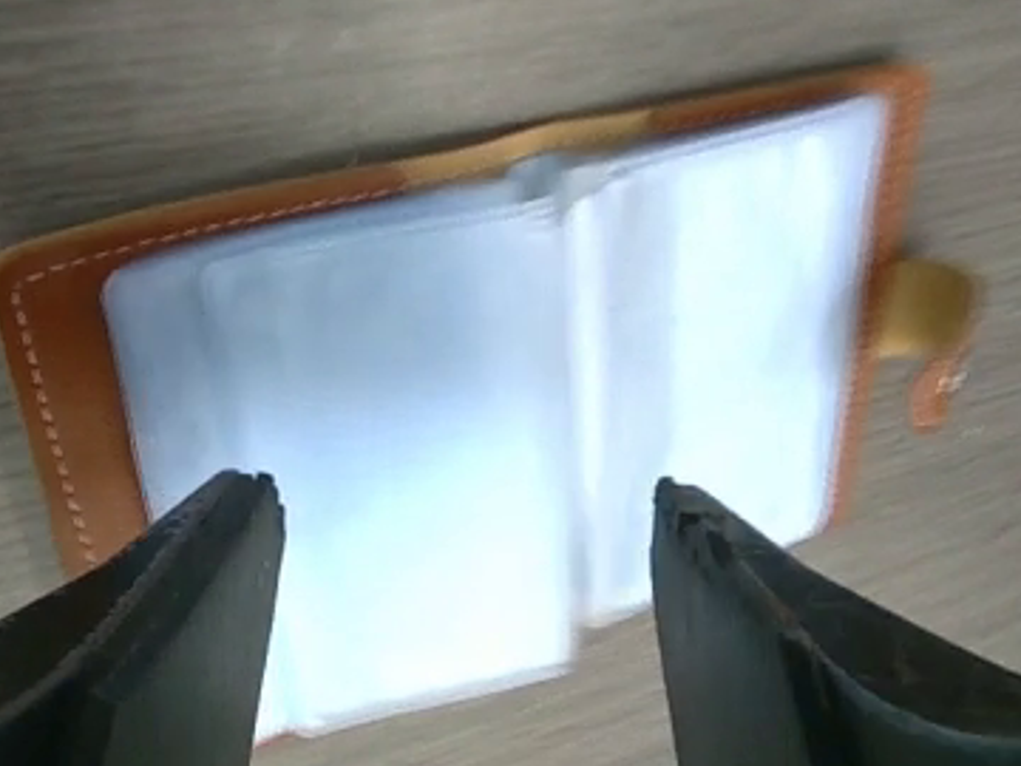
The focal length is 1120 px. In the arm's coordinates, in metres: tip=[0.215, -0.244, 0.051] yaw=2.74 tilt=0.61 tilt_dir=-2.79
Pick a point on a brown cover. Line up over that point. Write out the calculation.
Brown cover: at (43, 287)
Going straight down, the gripper lands at: (377, 409)
Gap right in the image ≈ -0.044 m
Gap up in the image ≈ 0.028 m
Image right, in the arm's axes = (cos(yaw), sin(yaw)) = (cos(2.74), sin(2.74)) = (-0.920, 0.391)
Image up, in the arm's axes = (-sin(yaw), cos(yaw)) = (-0.391, -0.920)
Move = gap right * image right + gap up * image up = -0.044 * (-0.920, 0.391) + 0.028 * (-0.391, -0.920) = (0.030, -0.043) m
Target = tip + move = (0.215, -0.244) + (0.030, -0.043) = (0.245, -0.287) m
Length of the move = sqrt(0.030^2 + (-0.043)^2) = 0.052 m
Lined up to begin with (within 0.02 m)? 0.052 >= 0.02, so no
